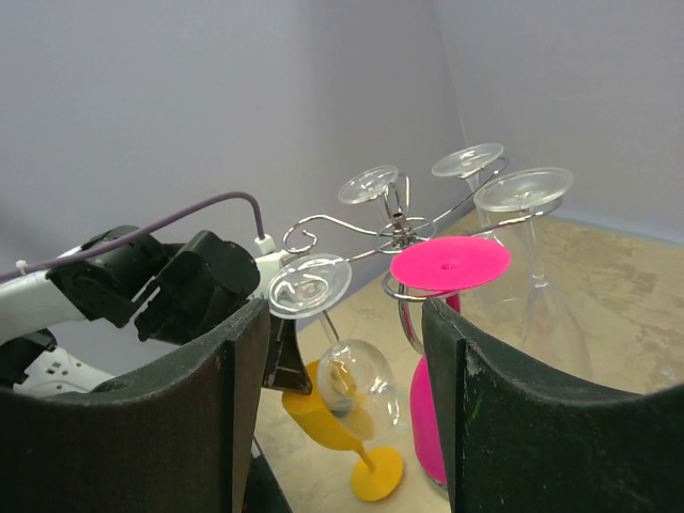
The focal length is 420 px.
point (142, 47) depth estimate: 645 mm.
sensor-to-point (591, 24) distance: 627 mm.
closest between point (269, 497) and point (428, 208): Point (269, 497).
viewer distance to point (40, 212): 641 mm.
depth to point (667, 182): 659 mm.
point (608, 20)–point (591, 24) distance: 26 mm.
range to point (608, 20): 606 mm.
